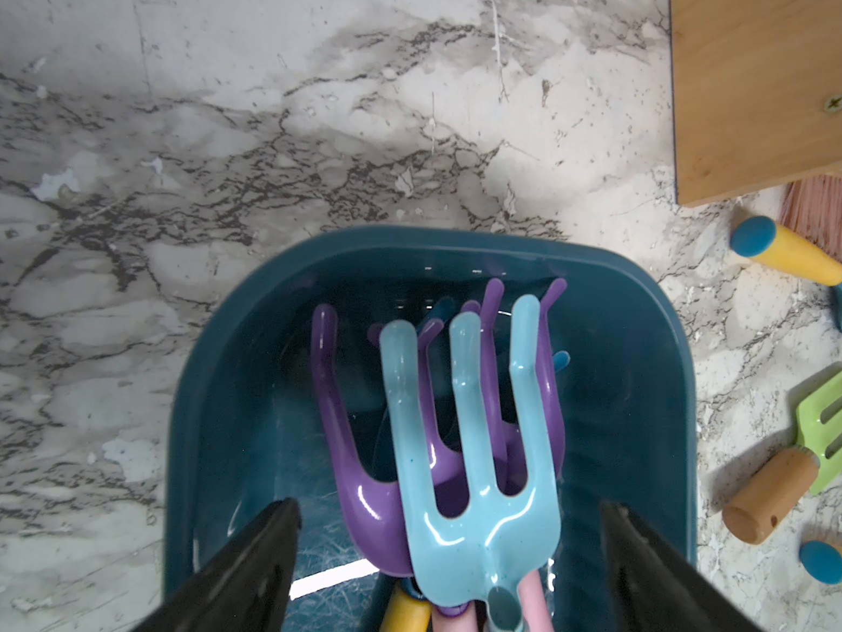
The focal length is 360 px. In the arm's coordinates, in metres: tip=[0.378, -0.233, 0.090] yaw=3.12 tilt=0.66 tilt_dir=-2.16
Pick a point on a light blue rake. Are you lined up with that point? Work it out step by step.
Light blue rake: at (473, 488)
Where the gripper would land if it went straight down: (426, 496)
Offset right in the image ≈ 0.015 m
Offset up in the image ≈ 0.001 m
Image right, in the arm's axes = (cos(yaw), sin(yaw)) = (cos(3.12), sin(3.12)) = (-1.000, 0.022)
Image up, in the arm's axes = (-sin(yaw), cos(yaw)) = (-0.022, -1.000)
Move = offset right × image right + offset up × image up = 0.015 × (-1.000, 0.022) + 0.001 × (-0.022, -1.000) = (-0.015, -0.001) m
New position = tip + move = (0.378, -0.233) + (-0.015, -0.001) = (0.363, -0.234) m
Length of the move = √((-0.015)² + (-0.001)²) = 0.015 m
Lined up (within 0.02 m)? 0.015 < 0.02, so yes
